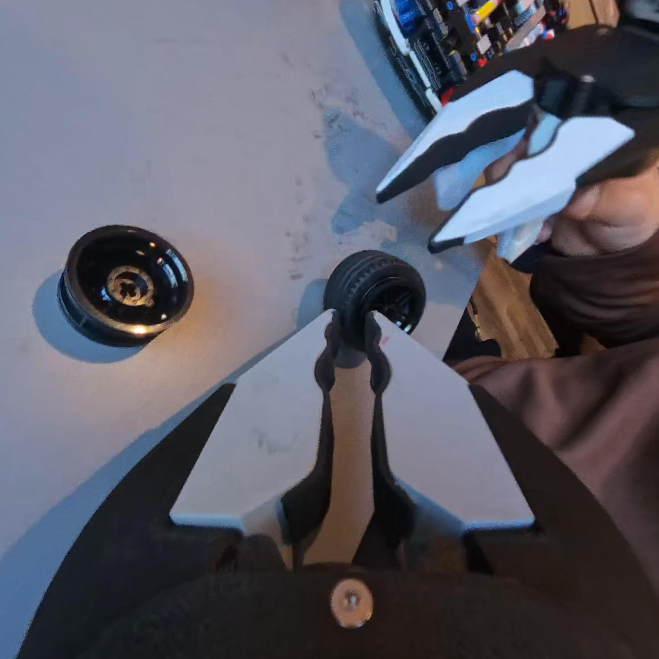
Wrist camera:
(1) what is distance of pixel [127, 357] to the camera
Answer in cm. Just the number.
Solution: 11.7
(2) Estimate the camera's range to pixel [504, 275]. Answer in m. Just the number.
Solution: 2.033
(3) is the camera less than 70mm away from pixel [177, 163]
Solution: Nope
